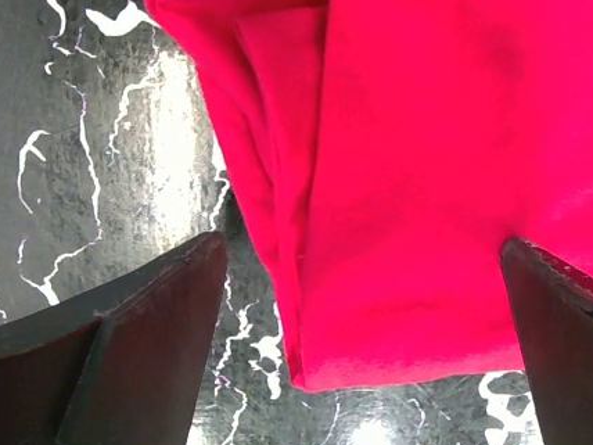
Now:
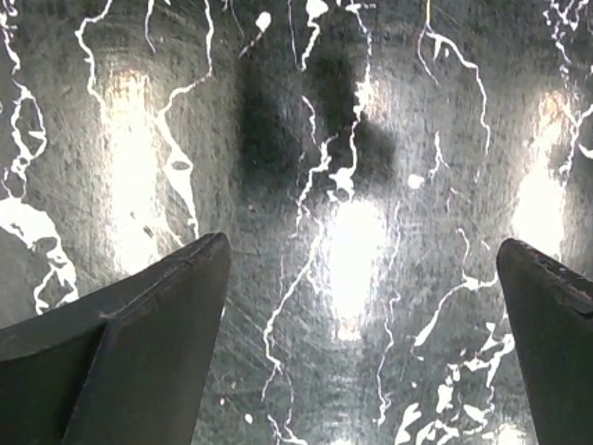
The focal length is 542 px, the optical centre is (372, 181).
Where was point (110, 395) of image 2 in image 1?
on the gripper
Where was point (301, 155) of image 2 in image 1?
[215, 323]
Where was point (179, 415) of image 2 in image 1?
on the gripper
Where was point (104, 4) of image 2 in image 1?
out of view
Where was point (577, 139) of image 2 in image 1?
hidden
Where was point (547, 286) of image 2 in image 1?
on the gripper
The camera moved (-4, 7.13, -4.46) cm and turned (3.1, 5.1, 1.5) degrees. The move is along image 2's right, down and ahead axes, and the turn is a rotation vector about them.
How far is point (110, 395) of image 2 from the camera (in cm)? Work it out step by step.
In image 1: it moves with the camera, so can't triangulate
Estimated depth ≈ 8.1 cm
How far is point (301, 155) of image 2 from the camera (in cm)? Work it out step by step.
In image 1: (215, 323)
Lens distortion: small
With the camera's turn undone = (215, 323) rotated by (-3.1, -5.1, -1.5) degrees = (162, 365)
Shift in y = 365 - 155 = 210 px
Pixels from centre = 365 - 181 = 184 px
Depth = (focal length × move down - pixels from centre × move ahead) / shift = (542 × 7.13 - 184 × (-4.46)) / 210 = (3864.46 - (-820.64)) / 210 = 4685.1 / 210 = 22.3 cm
